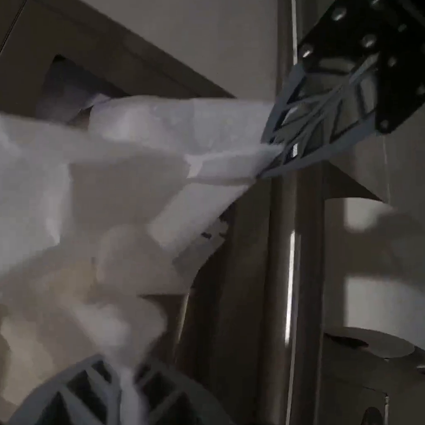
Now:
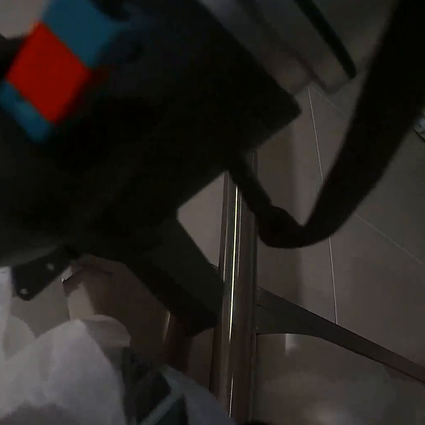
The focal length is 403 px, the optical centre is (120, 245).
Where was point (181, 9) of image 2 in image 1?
moved
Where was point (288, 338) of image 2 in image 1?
[351, 204]
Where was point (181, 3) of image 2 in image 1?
moved
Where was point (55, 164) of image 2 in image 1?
moved
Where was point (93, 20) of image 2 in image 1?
moved
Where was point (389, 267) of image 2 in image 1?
out of view
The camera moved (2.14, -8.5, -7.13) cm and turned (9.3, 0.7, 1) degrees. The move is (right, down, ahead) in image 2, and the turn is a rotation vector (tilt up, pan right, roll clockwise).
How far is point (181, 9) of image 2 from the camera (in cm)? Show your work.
Match in image 1: it moved, so can't triangulate
Estimated depth ~ 7.5 cm
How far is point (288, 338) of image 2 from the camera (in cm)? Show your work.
Match in image 1: (351, 204)
Lens distortion: too large to triangulate
Estimated depth ~ 42.5 cm
